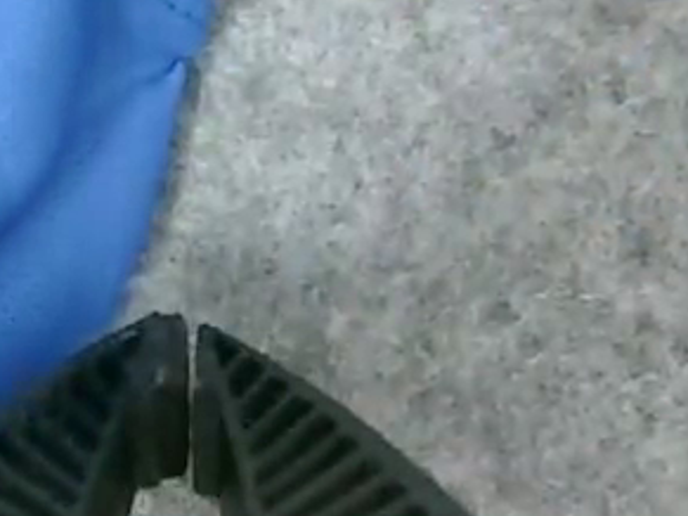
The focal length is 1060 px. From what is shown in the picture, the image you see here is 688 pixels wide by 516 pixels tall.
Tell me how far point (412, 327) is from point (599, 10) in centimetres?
4.9

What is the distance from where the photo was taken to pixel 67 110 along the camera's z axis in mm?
116

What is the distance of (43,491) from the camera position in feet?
0.326

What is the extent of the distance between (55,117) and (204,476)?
44 mm

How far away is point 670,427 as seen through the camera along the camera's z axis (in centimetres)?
14.5

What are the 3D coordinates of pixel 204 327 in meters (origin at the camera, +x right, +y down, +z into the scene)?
(-0.017, 0.008, 0.128)

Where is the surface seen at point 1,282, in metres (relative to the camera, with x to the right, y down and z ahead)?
(-0.039, 0.003, 0.119)

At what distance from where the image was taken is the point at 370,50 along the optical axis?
14.1cm

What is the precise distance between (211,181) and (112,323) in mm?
22

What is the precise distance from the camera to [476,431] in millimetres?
142

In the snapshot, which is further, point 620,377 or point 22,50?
point 620,377

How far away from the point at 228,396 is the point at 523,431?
0.045 metres

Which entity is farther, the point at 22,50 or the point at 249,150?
the point at 249,150

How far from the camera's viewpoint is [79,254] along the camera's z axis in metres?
0.123

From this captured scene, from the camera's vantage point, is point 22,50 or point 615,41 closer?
point 22,50

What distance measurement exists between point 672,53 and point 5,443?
9.9 cm

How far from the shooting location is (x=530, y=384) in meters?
0.143

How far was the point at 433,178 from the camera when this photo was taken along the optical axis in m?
0.142

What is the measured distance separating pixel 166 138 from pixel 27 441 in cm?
4.4

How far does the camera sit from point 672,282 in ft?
0.476

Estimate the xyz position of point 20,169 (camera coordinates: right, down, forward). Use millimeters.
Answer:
(-35, -10, 113)
